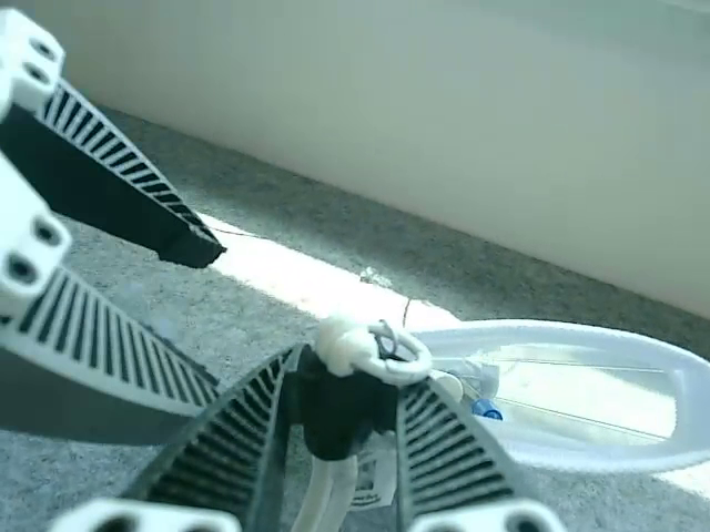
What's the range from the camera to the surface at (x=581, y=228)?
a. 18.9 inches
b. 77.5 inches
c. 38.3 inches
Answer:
a.
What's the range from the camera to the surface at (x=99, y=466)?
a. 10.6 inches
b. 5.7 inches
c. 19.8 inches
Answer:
a.
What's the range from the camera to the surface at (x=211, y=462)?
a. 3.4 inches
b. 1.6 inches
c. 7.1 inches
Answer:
a.
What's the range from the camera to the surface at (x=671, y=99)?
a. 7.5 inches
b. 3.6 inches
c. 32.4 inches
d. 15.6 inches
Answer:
d.
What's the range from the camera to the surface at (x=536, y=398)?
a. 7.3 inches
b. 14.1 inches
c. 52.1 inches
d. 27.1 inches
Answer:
b.
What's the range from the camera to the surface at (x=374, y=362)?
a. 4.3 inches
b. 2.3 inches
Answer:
a.
